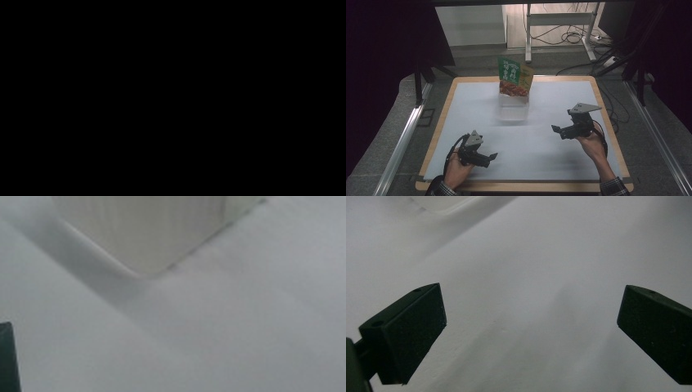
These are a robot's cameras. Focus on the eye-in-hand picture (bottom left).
Compared with pixel (220, 210), is pixel (49, 387) closer to the camera? -> Yes
which of pixel (154, 319) and pixel (313, 384) does the camera see from farther away -> Pixel (154, 319)
Quick sanity check: pixel (183, 307) more than 10cm out from the camera? -> Yes
What's the z-distance of pixel (164, 359) from the camera? [cm] -> Roughly 23.8cm
Estimate the camera's range to pixel (320, 366). [cm] -> Roughly 23.6cm
how far away is pixel (320, 366) from pixel (164, 359)
[cm] -> Roughly 10.1cm
